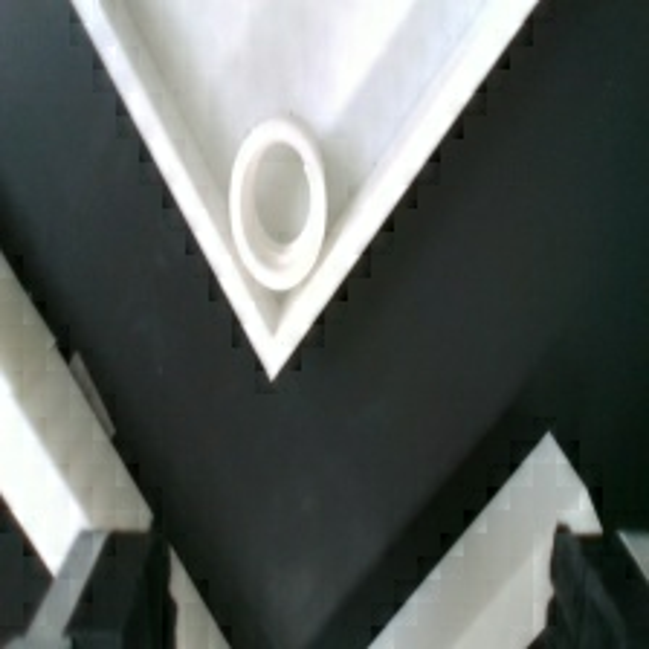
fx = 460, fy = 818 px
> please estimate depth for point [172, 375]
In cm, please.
19.0cm
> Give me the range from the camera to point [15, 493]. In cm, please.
16.9cm
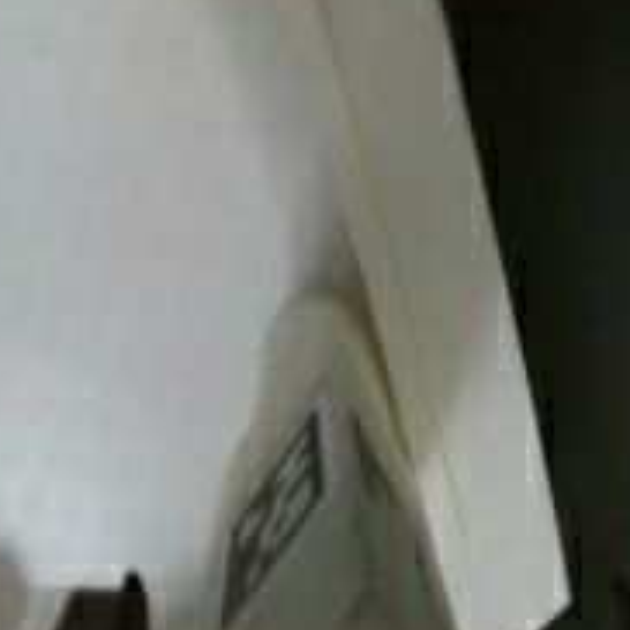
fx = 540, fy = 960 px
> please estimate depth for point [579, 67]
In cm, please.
13.9cm
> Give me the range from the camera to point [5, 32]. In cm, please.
13.1cm
